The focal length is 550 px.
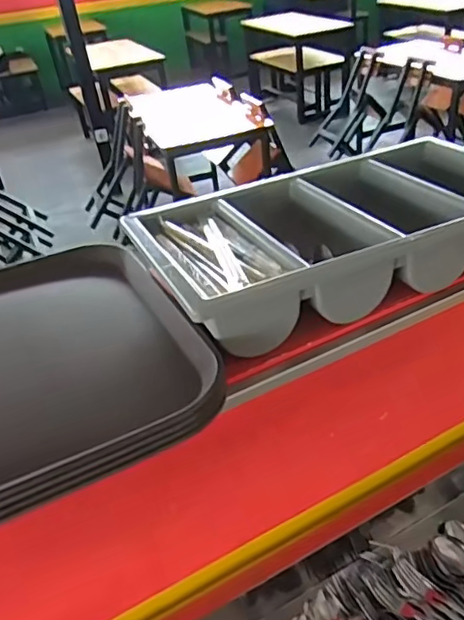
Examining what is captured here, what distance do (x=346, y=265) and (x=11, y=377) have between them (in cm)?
55.1

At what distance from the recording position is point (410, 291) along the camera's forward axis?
0.662 meters

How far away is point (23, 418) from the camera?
86.6 cm

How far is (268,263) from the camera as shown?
2.007 feet

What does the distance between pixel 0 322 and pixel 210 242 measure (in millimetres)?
370

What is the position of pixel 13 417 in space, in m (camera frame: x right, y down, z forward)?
(-0.334, 0.166, 0.860)

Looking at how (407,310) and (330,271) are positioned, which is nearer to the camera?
(330,271)

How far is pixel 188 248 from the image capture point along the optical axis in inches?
26.65

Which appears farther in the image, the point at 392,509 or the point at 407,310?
the point at 392,509

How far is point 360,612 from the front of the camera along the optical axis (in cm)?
73.8

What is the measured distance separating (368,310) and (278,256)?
0.124 metres

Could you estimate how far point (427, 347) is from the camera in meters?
0.767

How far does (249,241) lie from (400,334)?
25.7 centimetres

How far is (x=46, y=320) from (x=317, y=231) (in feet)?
1.429

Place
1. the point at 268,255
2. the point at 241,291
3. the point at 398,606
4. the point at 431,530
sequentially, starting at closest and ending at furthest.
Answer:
the point at 241,291 → the point at 268,255 → the point at 398,606 → the point at 431,530

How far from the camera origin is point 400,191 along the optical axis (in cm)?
76.5

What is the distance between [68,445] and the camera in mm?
899

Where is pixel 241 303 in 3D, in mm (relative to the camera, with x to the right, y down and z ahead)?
(10, -6, 559)

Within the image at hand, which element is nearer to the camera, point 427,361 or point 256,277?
point 256,277

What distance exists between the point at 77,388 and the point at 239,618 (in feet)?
1.440

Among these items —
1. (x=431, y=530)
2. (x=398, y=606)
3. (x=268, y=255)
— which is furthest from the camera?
(x=431, y=530)

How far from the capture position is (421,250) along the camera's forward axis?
0.612 meters

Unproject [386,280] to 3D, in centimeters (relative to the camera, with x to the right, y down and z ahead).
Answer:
(17.5, -3.3, 62.0)
